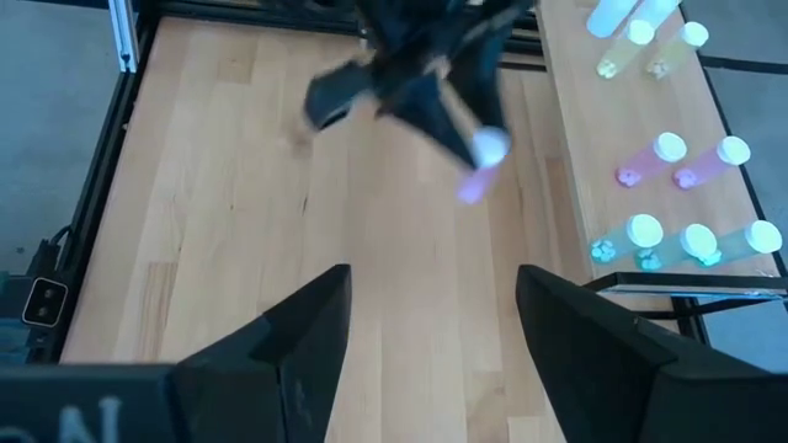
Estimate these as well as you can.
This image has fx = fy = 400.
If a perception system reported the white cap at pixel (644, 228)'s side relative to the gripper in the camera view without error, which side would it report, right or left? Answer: right
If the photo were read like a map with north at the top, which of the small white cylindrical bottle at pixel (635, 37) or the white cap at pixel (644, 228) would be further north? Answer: the small white cylindrical bottle
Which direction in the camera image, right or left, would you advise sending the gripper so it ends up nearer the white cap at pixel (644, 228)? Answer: right
